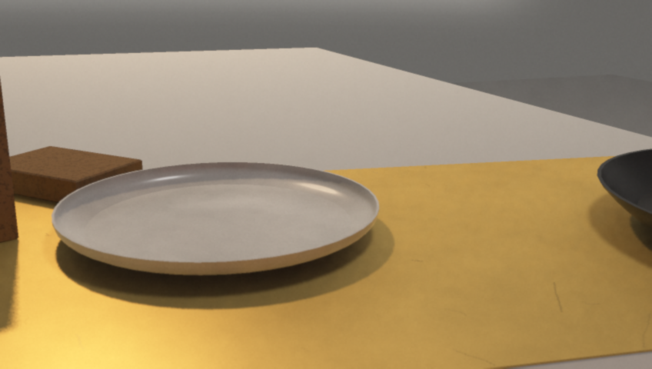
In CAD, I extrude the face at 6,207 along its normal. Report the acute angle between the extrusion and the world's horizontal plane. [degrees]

0 degrees.

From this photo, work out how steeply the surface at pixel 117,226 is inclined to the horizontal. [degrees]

0 degrees.

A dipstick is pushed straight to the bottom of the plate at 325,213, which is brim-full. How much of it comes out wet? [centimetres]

1.0 cm.

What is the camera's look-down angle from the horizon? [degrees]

16 degrees.

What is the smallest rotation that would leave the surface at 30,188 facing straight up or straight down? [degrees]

90 degrees.

